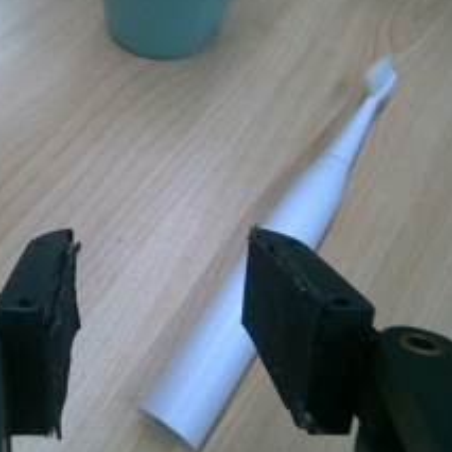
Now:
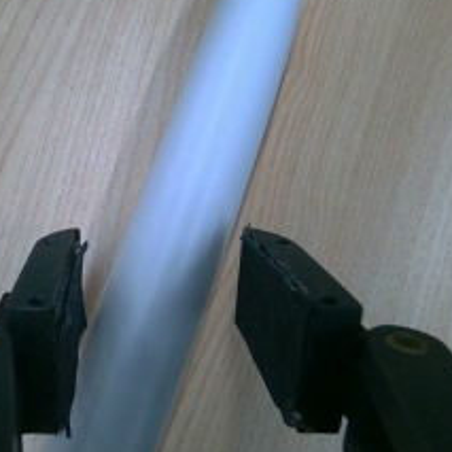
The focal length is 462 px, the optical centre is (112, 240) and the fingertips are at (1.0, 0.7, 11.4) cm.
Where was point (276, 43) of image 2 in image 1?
[324, 212]
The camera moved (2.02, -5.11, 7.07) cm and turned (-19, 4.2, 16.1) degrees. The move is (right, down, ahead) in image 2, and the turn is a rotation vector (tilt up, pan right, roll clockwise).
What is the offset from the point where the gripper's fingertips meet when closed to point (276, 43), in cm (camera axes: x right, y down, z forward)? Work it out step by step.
Match in image 1: (324, 212)
Lens distortion: small
Corrected for the turn = (324, 212) rotated by (19, -4.2, -16.1) degrees = (264, -5)
Parallax in y = -5 - 43 = -48 px
Pixels from centre = -5 - 240 = -245 px
Depth = (focal length · move down - pixels from centre · move ahead) / parallax = (462 · (-5.11) - (-245) · 7.07) / (-48) = (-2360.82 - (-1732.15)) / (-48) = -628.67 / (-48) = 13.1 cm
Right of the camera = (x - centre x) · depth / focal length = (276 - 112) · 13.1 / 462 = 4.7 cm
Down from the camera = (y - centre y) · depth / focal length = (43 - 240) · 13.1 / 462 = -5.6 cm
Offset = (right, down, depth) - fingertips = (4.7, -5.6, 13.1) - (1.0, 0.7, 11.4) = (3.7, -6.3, 1.7) cm
Would closing now pinch that exact spot? no
